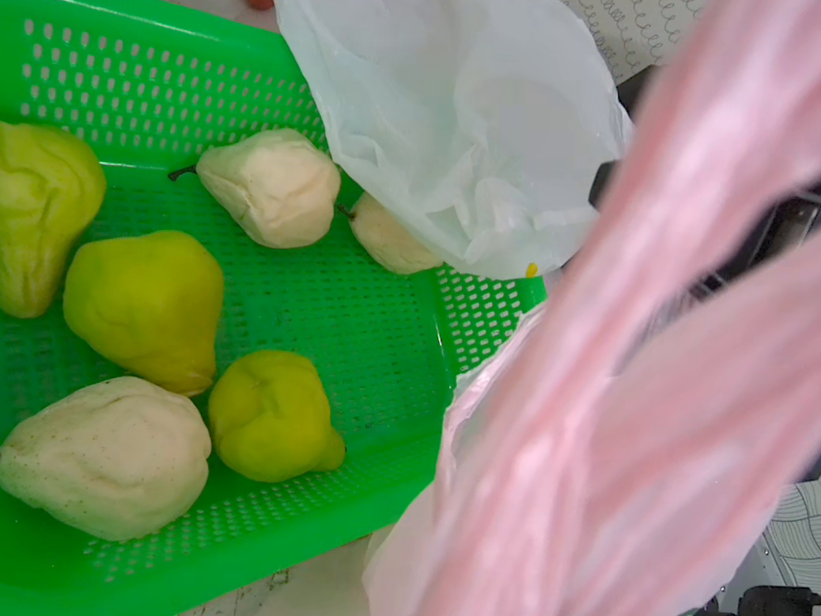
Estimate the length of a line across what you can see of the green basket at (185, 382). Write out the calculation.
Real size ~ 26.6 cm
Edges: (156, 0), (203, 601)
Size in pixels = sqrt((203 - 156)**2 + (601 - 0)**2) = 603 px
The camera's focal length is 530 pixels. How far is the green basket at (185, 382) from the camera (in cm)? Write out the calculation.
Depth = focal length * real size / size in pixels = 530 * 26.6 / 603 = 23.4 cm
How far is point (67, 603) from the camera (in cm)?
19.1
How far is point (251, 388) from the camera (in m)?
0.293
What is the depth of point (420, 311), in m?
0.452
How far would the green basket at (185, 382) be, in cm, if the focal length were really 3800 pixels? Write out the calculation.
Depth = focal length * real size / size in pixels = 3800 * 26.6 / 603 = 167.6 cm
